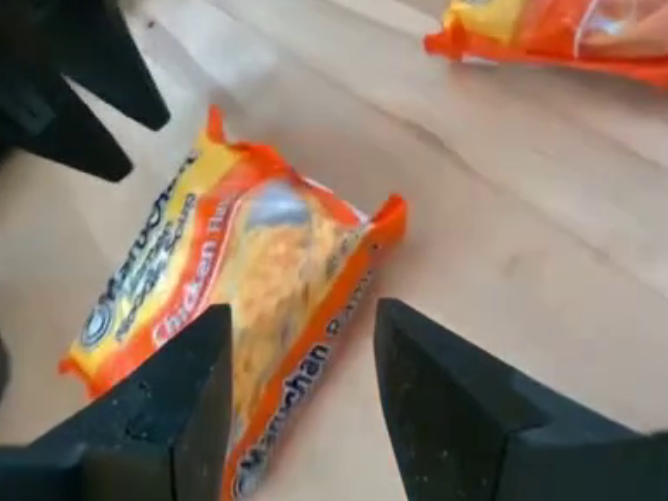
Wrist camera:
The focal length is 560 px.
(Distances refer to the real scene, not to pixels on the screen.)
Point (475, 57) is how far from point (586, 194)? It comes to 7.0 centimeters.
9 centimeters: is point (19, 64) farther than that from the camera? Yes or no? Yes
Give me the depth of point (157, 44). That's 33.3 centimeters.
